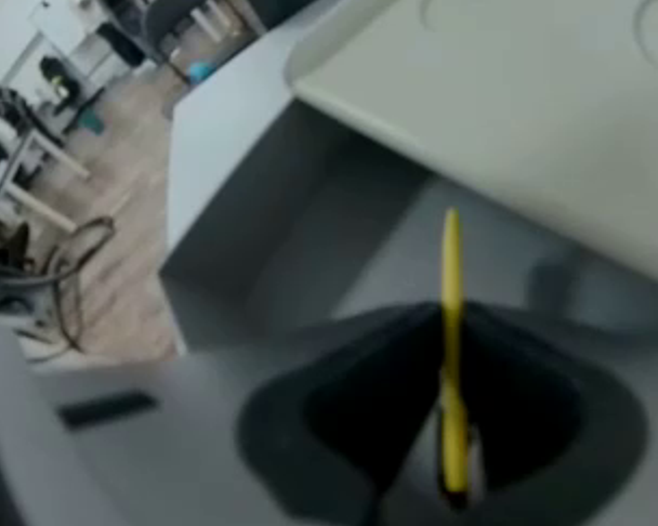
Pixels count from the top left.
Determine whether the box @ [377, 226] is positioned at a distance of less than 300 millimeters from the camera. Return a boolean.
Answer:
True
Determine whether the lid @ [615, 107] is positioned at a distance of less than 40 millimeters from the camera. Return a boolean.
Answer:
False
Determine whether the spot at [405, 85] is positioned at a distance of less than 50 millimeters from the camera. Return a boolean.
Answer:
False
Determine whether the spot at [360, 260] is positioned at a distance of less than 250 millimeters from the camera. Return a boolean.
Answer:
True
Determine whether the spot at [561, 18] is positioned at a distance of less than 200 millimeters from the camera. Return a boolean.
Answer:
True
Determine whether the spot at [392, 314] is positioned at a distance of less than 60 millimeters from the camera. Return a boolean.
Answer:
False
